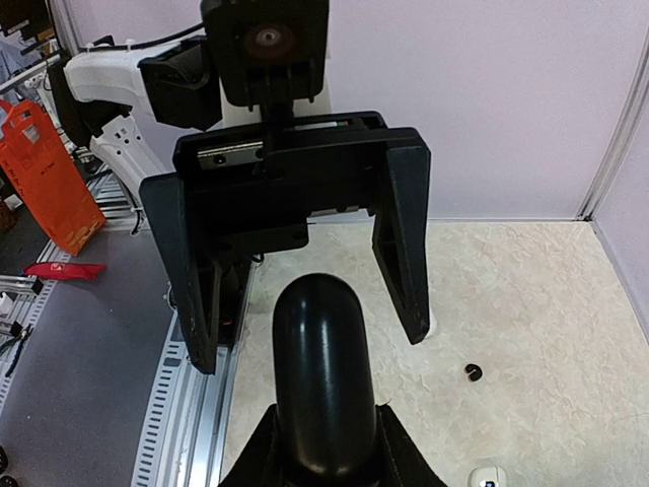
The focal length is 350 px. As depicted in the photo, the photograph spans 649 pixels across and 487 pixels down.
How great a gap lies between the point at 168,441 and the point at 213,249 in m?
0.380

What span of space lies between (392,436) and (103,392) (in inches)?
21.61

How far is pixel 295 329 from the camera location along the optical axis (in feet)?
0.271

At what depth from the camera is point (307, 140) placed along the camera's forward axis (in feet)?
0.474

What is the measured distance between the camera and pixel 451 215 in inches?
27.64

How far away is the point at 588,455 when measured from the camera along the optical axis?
318 mm

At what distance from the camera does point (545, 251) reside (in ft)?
1.875

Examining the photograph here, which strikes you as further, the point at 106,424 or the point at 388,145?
the point at 106,424

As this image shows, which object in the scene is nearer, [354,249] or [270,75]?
[270,75]

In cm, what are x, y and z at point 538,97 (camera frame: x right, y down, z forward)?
(37.3, -25.2, 49.1)

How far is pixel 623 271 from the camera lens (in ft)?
1.720

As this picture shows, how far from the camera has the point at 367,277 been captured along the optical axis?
0.564 metres

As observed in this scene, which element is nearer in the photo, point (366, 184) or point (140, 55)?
point (366, 184)

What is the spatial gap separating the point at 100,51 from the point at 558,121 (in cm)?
71.3

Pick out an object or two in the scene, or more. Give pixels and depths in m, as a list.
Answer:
- charging case (325, 375): 0.076 m

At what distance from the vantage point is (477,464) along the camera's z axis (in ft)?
1.136

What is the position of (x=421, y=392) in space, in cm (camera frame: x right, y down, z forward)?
(12.9, 20.2, 42.5)
